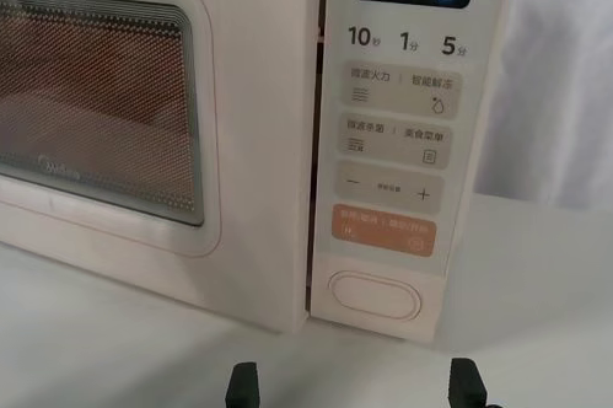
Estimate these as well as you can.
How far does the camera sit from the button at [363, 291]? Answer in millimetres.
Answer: 298 mm
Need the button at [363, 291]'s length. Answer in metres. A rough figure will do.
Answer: 0.06 m
